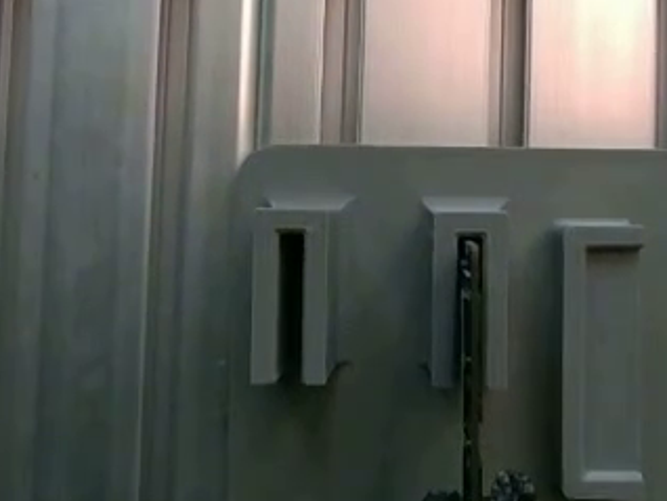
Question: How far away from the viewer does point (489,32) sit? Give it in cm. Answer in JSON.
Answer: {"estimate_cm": 19.5}

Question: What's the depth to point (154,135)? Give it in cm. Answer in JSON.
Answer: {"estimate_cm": 20.0}

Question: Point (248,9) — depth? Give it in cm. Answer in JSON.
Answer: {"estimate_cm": 19.7}

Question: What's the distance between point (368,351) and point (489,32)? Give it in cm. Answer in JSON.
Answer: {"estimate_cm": 8.1}

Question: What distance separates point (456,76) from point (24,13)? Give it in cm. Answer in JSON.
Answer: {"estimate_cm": 10.6}

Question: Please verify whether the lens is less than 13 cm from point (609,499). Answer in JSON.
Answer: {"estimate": false}

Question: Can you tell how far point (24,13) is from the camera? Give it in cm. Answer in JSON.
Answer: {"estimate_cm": 20.3}

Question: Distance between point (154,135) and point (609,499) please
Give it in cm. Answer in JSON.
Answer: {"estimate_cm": 13.5}

